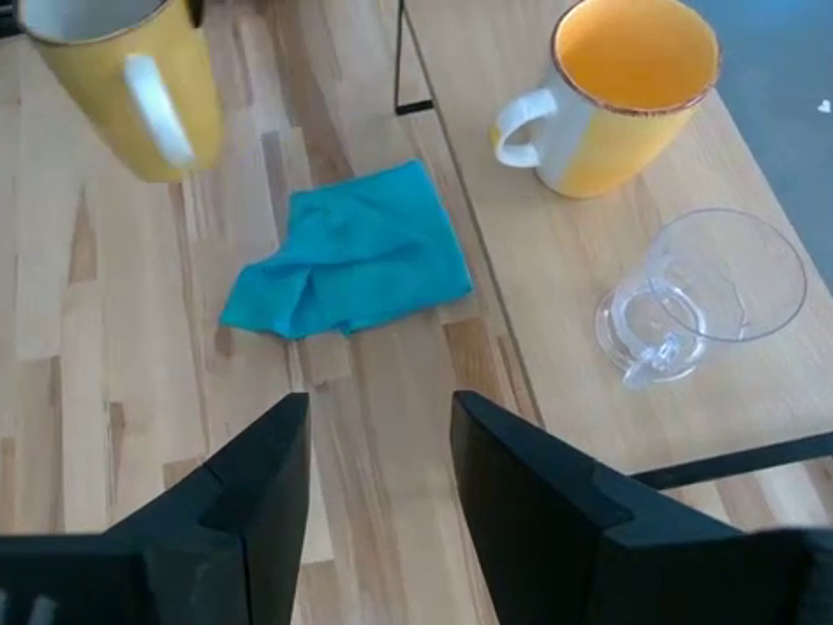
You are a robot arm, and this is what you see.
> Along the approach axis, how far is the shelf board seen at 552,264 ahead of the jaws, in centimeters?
27.0 centimeters
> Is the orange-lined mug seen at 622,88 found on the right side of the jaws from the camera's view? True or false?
true
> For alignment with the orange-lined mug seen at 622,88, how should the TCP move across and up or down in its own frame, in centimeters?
right 16.1 centimeters, up 6.5 centimeters
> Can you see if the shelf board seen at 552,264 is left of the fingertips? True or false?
false
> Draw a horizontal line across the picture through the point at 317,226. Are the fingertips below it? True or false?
true
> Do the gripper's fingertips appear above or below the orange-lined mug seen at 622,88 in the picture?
below
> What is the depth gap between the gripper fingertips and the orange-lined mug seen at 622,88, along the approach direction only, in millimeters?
268 millimeters
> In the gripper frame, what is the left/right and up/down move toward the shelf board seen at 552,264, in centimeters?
right 13.4 centimeters, down 4.4 centimeters
